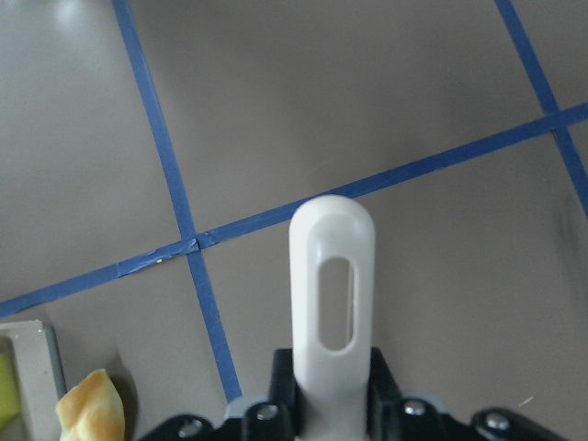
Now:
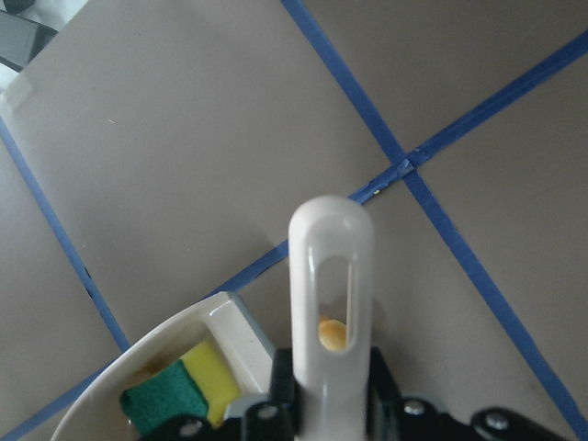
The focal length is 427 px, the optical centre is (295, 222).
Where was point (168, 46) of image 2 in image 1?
[13, 59]
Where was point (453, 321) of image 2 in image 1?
[191, 403]
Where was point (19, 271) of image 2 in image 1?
out of view
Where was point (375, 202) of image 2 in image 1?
[155, 269]
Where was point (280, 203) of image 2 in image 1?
[67, 244]
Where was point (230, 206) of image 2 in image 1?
[16, 232]
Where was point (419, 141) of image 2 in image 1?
[210, 226]
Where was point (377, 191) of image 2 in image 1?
[159, 260]
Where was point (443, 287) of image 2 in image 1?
[191, 367]
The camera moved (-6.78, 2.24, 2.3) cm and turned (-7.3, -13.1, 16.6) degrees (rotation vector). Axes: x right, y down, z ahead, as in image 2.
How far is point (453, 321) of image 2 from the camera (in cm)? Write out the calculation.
Match in image 1: (191, 403)
Lens distortion: small
With the camera's turn undone = (191, 403) rotated by (7.3, 13.1, -16.6) degrees = (336, 347)
Disparity in x = 336 - 453 = -117 px
Pixels from centre = 336 - 295 = 41 px
Depth = (focal length * move right - pixels from centre * move ahead) / disparity = (427 * (-6.78) - 41 * 2.3) / (-117) = (-2895.06 - 94.3) / (-117) = -2989.36 / (-117) = 25.6 cm
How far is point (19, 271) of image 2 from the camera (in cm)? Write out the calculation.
Match in image 1: out of view, so can't triangulate
Depth: about 35.6 cm
